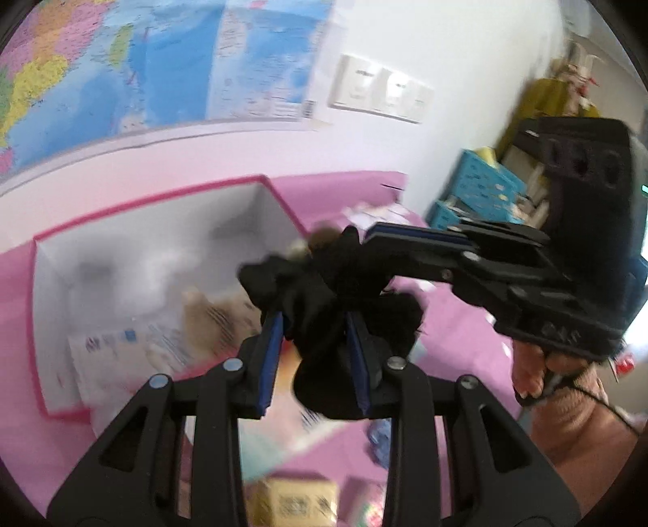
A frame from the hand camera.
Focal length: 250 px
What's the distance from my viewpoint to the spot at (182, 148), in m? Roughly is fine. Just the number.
0.25
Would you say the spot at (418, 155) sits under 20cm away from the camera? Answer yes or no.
no
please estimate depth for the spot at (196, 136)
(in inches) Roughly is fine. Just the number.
10
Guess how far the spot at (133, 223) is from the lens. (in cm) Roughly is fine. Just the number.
21
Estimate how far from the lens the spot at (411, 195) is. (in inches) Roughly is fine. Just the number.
26
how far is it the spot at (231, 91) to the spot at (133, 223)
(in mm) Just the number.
184
